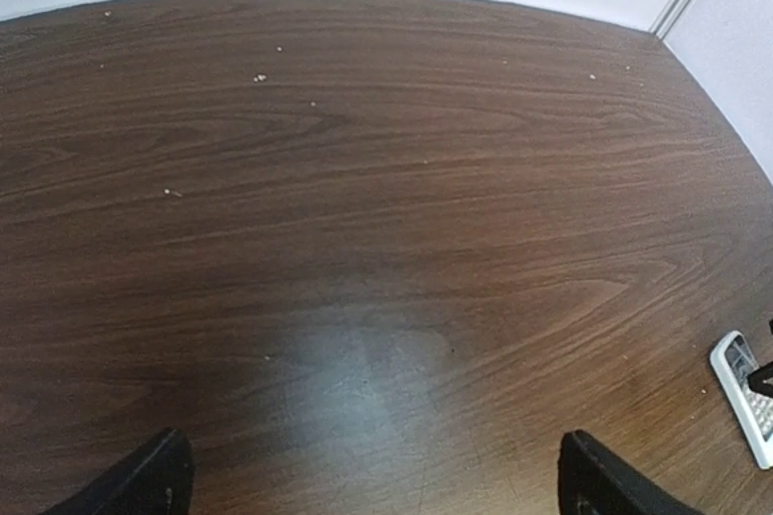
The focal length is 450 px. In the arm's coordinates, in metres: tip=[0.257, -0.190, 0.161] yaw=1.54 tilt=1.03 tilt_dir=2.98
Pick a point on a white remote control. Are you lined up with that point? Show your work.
White remote control: pixel (732, 359)
Where the gripper would land if lowered vertically: (313, 478)
Offset right in the image ≈ 0.359 m
Offset up in the image ≈ 0.066 m
Image right, in the arm's axes = (cos(yaw), sin(yaw)) = (cos(1.54), sin(1.54)) = (0.031, 1.000)
Image up, in the arm's axes = (-sin(yaw), cos(yaw)) = (-1.000, 0.031)
Move = offset right × image right + offset up × image up = 0.359 × (0.031, 1.000) + 0.066 × (-1.000, 0.031) = (-0.055, 0.361) m
Target = tip + move = (0.257, -0.190) + (-0.055, 0.361) = (0.202, 0.171) m
Length of the move = √((-0.055)² + 0.361²) = 0.365 m
Lined up (within 0.02 m)? 0.365 ≥ 0.02, so no
